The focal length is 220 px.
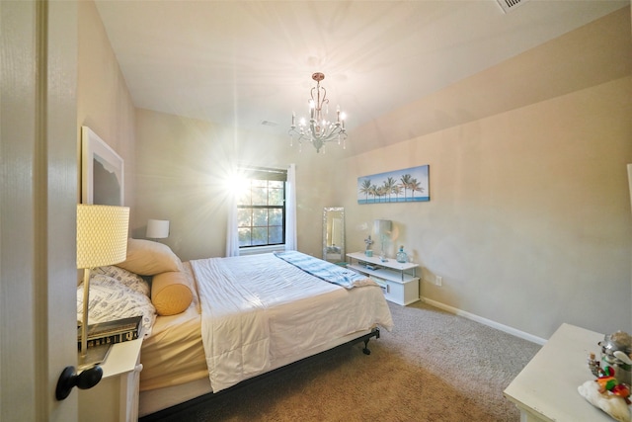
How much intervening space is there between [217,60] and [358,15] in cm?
133

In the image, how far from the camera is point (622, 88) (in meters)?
1.81

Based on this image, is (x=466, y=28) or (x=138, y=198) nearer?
(x=466, y=28)

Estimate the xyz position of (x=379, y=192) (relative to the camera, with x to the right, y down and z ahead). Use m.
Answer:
(1.12, -0.33, 3.86)

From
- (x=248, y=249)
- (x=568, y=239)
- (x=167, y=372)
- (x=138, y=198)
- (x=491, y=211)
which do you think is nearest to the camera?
(x=167, y=372)

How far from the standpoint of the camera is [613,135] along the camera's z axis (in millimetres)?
1867

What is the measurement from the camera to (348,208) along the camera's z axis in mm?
4578

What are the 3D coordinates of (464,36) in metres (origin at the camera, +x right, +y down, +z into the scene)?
(1.18, -1.39, 1.74)

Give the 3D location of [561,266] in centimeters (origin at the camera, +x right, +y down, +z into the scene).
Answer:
(240, 54, 214)

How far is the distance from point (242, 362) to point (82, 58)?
2.10 metres

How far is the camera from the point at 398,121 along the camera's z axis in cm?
315

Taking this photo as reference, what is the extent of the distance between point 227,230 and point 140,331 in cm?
257

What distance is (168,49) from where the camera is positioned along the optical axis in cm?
193

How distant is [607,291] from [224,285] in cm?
341

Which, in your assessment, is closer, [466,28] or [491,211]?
[466,28]

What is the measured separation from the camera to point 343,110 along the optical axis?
3066 millimetres

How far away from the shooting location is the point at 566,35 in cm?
168

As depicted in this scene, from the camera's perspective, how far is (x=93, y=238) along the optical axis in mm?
941

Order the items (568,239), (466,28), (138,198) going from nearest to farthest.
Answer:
(466,28), (568,239), (138,198)

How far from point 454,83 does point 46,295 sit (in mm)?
3176

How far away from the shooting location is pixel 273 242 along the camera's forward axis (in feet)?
14.3

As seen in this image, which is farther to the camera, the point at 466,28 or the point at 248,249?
the point at 248,249

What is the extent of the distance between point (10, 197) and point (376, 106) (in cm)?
318
